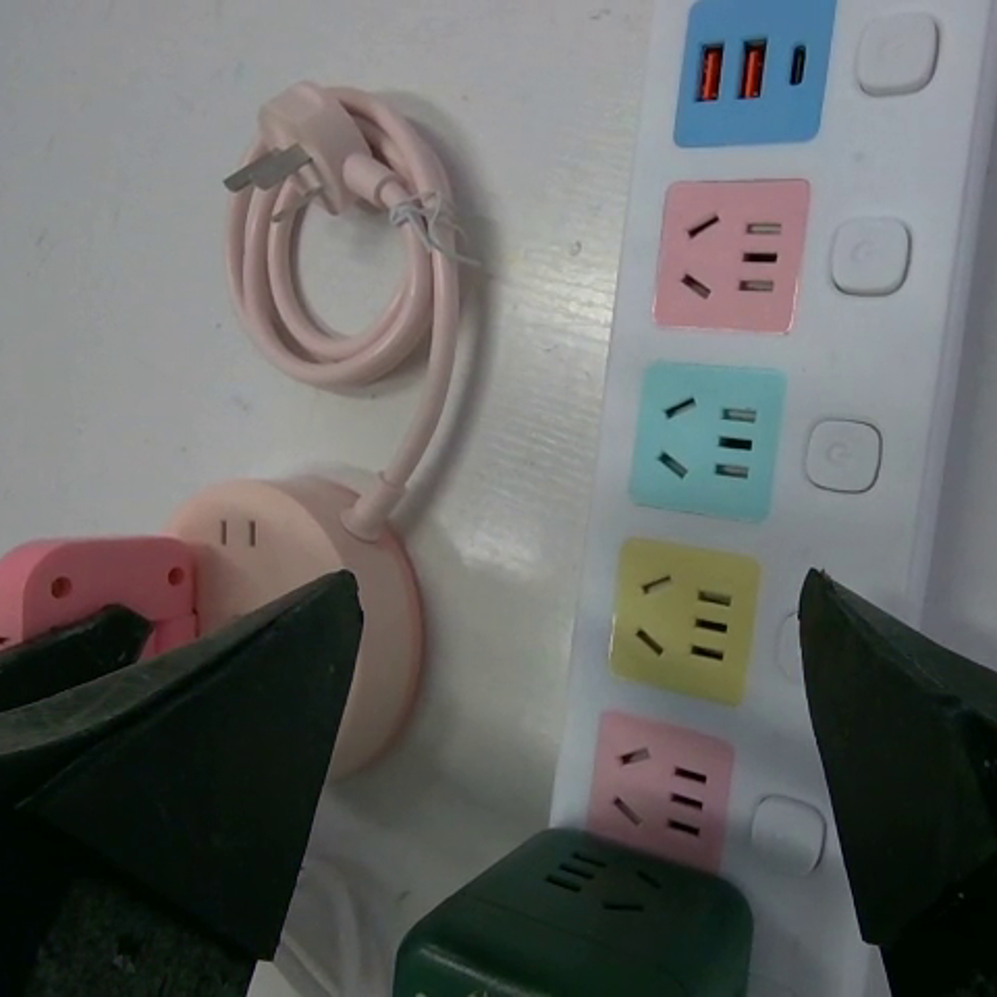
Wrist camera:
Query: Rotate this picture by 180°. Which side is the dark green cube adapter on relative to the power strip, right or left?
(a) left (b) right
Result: b
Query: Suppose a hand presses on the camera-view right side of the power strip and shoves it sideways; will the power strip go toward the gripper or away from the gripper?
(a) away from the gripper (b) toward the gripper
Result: b
